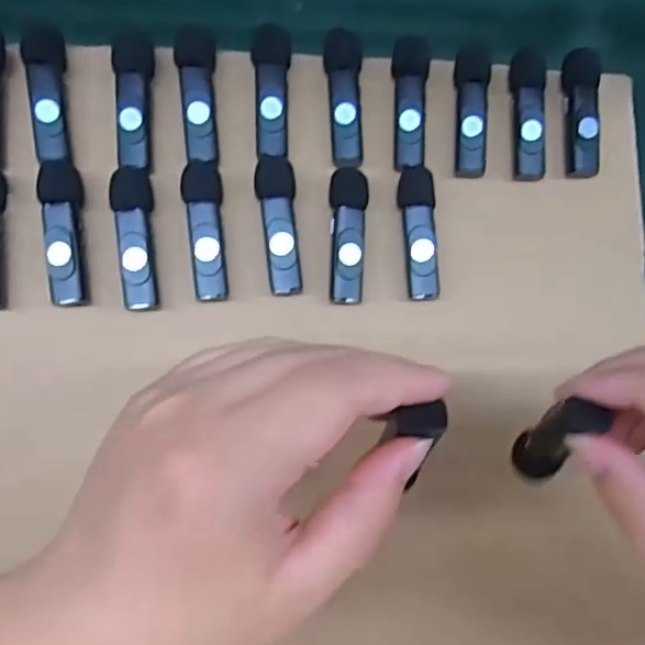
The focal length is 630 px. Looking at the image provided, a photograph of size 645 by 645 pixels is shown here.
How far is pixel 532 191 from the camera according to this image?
323 mm

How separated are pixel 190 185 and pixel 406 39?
131 millimetres

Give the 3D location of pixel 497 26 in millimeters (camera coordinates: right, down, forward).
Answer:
(95, -161, 348)

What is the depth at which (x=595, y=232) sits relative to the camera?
0.320 meters

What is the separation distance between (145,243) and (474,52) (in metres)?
0.189

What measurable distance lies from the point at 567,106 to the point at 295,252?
0.534 ft

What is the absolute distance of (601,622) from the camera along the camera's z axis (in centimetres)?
27.1

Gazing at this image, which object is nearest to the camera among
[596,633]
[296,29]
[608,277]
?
[596,633]

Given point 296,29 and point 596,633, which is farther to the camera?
point 296,29

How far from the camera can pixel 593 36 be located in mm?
365

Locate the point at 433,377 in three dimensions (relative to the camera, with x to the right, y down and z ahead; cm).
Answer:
(3.3, 1.6, 18.7)

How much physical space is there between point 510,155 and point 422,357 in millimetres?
114

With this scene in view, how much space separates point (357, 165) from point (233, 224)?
0.221 feet

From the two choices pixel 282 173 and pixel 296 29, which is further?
pixel 296 29

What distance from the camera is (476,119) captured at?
314mm

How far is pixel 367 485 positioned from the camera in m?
0.178

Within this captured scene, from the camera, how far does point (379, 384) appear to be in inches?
6.61

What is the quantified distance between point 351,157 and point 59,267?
0.475 feet

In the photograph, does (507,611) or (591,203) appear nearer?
(507,611)

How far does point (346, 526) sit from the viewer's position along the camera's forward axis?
172 millimetres

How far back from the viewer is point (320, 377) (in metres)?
0.166

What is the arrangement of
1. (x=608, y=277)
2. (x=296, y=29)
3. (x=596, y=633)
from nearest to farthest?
(x=596, y=633) < (x=608, y=277) < (x=296, y=29)

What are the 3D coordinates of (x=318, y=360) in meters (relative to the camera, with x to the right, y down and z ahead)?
(-0.001, 0.010, 0.170)
